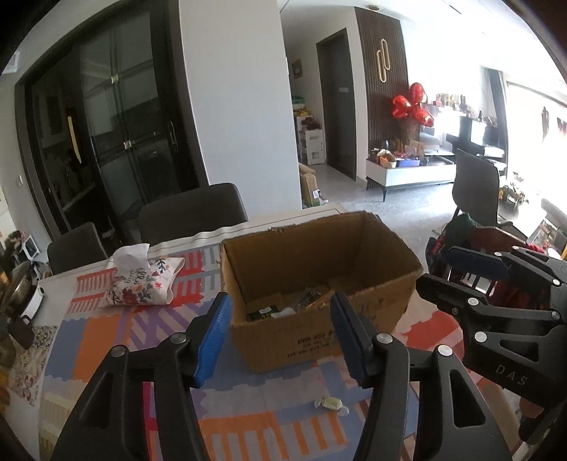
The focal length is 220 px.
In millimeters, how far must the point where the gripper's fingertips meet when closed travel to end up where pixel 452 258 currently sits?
142

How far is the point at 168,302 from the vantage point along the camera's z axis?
389mm

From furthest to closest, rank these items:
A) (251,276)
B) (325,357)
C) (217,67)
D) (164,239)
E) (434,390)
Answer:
(217,67)
(164,239)
(251,276)
(325,357)
(434,390)

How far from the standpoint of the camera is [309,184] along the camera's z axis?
1.480m

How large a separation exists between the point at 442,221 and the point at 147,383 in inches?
96.53

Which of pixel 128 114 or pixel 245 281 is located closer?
pixel 245 281

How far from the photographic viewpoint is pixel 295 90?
142.99 inches

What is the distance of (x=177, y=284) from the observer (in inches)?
17.81

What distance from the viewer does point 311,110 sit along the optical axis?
3.292 m

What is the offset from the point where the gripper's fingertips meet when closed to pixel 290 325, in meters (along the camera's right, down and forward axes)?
(0.010, 0.049, 0.074)

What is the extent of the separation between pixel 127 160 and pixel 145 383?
4.664 feet

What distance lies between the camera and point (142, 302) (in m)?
0.380

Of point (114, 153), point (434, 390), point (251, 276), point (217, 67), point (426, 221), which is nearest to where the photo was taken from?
point (434, 390)

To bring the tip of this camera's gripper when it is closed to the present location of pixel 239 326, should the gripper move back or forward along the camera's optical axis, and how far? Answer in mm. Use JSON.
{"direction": "forward", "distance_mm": 59}

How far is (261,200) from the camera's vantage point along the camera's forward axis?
1.446 m

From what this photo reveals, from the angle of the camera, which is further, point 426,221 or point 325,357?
point 426,221

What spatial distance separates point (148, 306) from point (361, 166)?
264.9 centimetres

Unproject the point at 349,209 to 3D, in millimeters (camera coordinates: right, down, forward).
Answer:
(693, -322, 2104)

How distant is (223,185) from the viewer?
66.4 cm

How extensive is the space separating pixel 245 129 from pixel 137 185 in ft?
2.758

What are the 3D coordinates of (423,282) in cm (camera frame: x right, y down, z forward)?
(9.5, 2.8, 12.1)

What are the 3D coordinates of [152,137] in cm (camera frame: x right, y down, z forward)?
(-81.9, -66.1, 110.7)

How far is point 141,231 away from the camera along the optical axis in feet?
2.035

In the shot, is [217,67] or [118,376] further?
[217,67]

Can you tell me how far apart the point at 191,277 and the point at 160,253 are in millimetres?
176

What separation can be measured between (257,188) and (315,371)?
1256 mm

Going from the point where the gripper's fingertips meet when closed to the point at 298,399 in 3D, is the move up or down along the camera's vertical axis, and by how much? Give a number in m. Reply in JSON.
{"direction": "down", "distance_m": 0.181}
